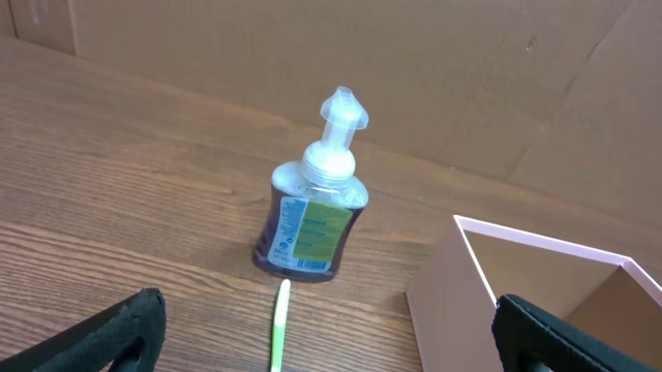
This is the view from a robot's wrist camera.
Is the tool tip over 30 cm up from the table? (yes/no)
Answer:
no
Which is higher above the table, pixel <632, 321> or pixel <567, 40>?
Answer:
pixel <567, 40>
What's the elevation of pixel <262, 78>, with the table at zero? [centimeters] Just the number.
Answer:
5.7
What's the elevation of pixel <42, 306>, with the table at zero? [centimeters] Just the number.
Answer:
0.0
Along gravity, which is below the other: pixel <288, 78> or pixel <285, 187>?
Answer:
pixel <288, 78>
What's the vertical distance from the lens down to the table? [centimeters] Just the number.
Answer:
24.2
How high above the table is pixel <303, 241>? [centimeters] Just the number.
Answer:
5.1
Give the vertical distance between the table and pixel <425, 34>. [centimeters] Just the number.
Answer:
19.8
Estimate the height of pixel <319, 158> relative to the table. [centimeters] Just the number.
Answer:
12.3
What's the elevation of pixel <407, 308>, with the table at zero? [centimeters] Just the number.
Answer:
0.0
